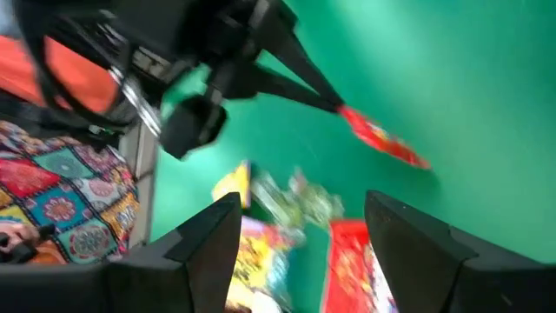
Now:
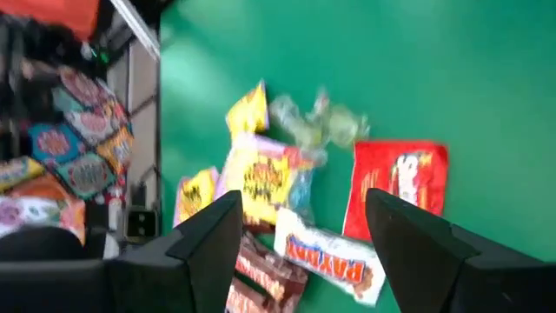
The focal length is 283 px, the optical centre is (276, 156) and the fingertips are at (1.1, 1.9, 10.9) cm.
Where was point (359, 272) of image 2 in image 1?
out of view
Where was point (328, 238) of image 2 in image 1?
out of view
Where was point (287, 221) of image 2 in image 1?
[264, 306]
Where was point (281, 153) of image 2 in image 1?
[259, 232]
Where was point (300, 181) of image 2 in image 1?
[277, 262]
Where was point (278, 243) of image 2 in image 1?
out of view
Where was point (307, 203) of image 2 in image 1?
[285, 288]
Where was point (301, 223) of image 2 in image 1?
[277, 308]
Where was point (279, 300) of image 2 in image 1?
out of view
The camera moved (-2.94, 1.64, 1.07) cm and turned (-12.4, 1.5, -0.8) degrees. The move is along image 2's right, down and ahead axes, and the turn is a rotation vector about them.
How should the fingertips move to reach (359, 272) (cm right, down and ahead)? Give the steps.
Same point in image 1: out of view, so can't triangulate
Depth ≈ 21.7 cm
Right of the camera ≈ 6.5 cm
Down from the camera ≈ 9.0 cm
Offset = (right, down, depth) − fingertips = (6.5, 9.0, 21.7) − (1.1, 1.9, 10.9) = (5.4, 7.1, 10.8) cm
Between the fingers? no
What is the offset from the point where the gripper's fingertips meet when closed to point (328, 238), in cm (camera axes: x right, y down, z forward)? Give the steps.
Same point in image 1: out of view, so can't triangulate
Depth ≈ 23.5 cm
Right of the camera = (x − centre x) × depth / focal length = (328 − 276) × 23.5 / 283 = 4.3 cm
Down from the camera = (y − centre y) × depth / focal length = (238 − 156) × 23.5 / 283 = 6.8 cm
Offset = (right, down, depth) − fingertips = (4.3, 6.8, 23.5) − (1.1, 1.9, 10.9) = (3.2, 4.9, 12.6) cm
Between the fingers? no
